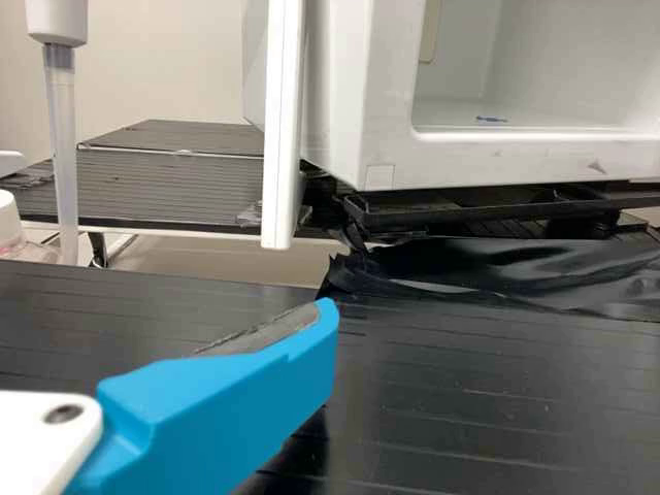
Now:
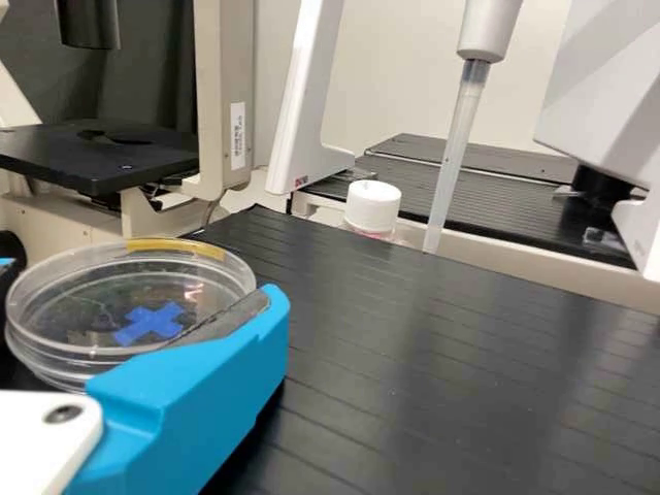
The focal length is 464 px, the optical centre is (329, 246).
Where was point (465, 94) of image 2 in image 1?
[53, 82]
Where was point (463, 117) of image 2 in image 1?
[60, 107]
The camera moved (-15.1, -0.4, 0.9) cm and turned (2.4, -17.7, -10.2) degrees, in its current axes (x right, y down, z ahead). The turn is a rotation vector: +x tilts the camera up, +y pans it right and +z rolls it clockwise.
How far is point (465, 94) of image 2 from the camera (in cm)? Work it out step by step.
Match in image 1: (53, 82)
Lens distortion: small
Corrected for the turn = (53, 82) rotated by (-2.4, 17.7, 10.2) degrees = (250, 91)
Shift in x = 250 - 465 = -215 px
Pixels from centre = 250 - 329 = -79 px
Depth = (focal length * move right - pixels from centre * move ahead) / shift = (464 * (-15.1) - (-79) * 0.9) / (-215) = (-7006.4 - (-71.1)) / (-215) = -6935.3 / (-215) = 32.3 cm
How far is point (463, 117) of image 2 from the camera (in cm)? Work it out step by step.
Match in image 1: (60, 107)
Lens distortion: small
Corrected for the turn = (60, 107) rotated by (-2.4, 17.7, 10.2) degrees = (251, 113)
Shift in x = 251 - 463 = -212 px
Pixels from centre = 251 - 329 = -78 px
Depth = (focal length * move right - pixels from centre * move ahead) / shift = (464 * (-15.1) - (-78) * 0.9) / (-212) = (-7006.4 - (-70.2)) / (-212) = -6936.2 / (-212) = 32.7 cm
